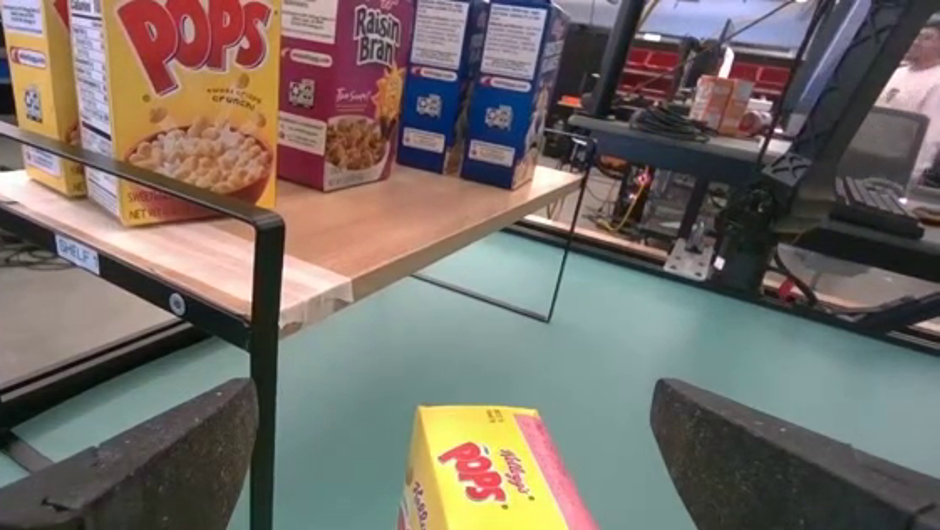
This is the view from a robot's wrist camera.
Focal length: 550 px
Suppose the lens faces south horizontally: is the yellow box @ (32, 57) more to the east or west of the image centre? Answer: East.
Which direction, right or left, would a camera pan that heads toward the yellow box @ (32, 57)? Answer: Left.
